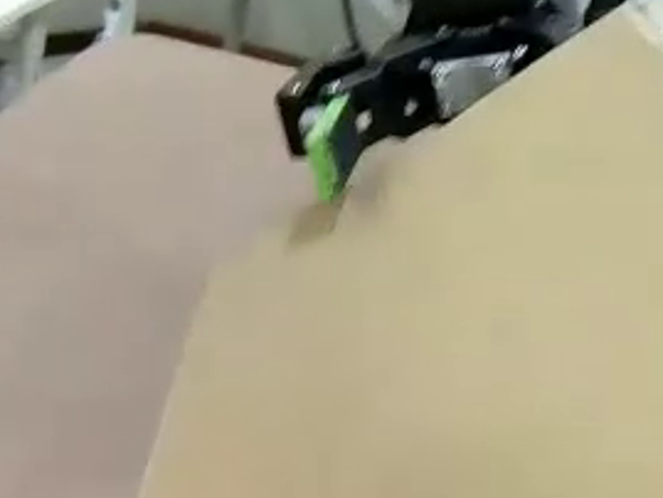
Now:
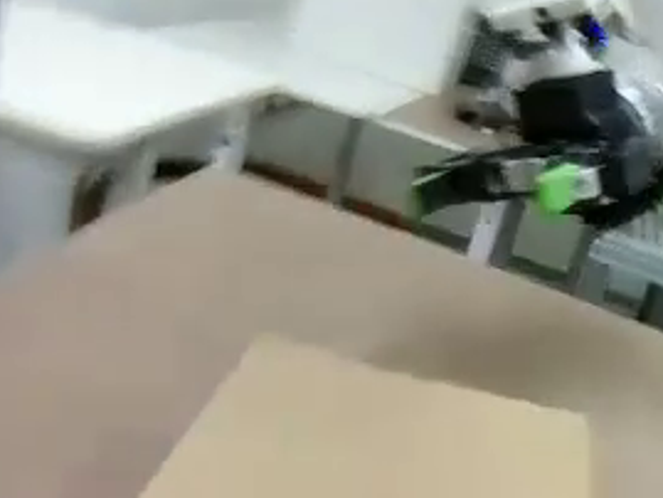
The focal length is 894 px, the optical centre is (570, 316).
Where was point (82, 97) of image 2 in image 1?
out of view
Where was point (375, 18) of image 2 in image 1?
out of view
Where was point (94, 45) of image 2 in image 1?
out of view
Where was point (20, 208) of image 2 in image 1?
out of view
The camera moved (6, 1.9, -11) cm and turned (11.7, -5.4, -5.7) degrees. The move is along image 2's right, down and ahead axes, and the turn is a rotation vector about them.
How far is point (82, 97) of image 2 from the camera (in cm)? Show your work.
Match in image 1: out of view, so can't triangulate
Depth by eye ≈ 93.3 cm
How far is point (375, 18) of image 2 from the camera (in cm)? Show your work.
Match in image 1: out of view, so can't triangulate
Depth by eye ≈ 194.6 cm
